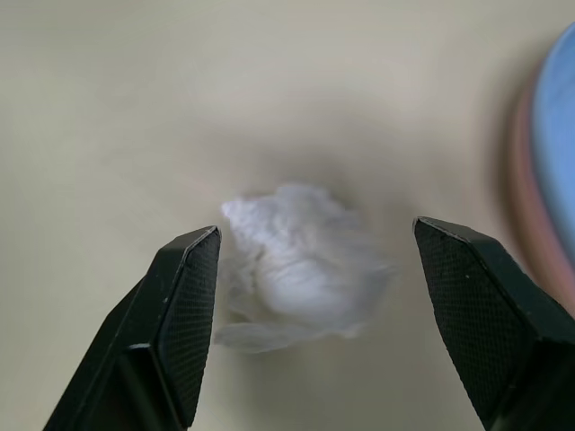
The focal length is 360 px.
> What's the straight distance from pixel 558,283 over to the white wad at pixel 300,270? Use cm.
Approximately 8.4 cm.
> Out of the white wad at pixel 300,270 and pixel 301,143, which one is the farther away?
Pixel 301,143, I'd say.
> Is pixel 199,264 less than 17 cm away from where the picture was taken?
Yes.
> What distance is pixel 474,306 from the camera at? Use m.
It's 0.069 m away.
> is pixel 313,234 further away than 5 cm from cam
Yes.
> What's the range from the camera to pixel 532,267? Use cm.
11.9 cm.
